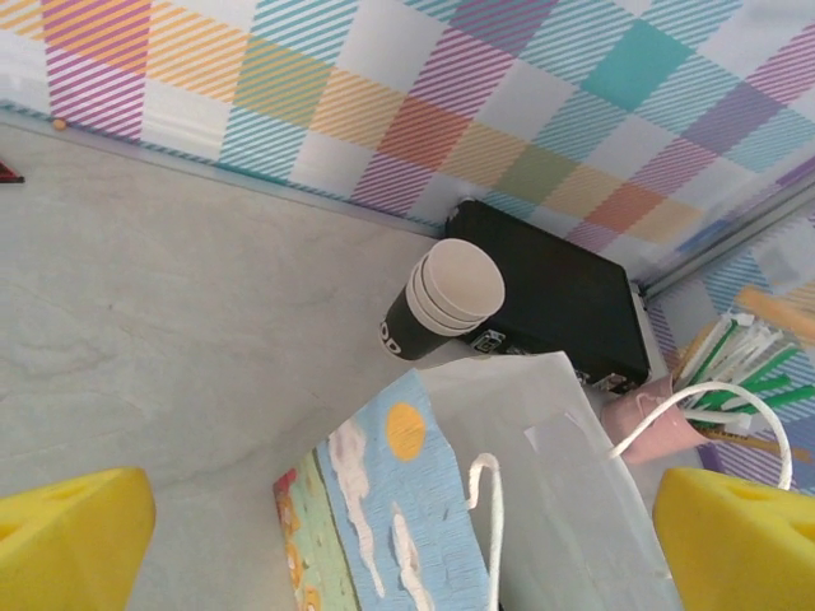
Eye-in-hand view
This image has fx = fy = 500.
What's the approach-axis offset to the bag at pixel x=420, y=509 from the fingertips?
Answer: 111mm
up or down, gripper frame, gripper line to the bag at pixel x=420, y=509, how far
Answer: down: 127mm
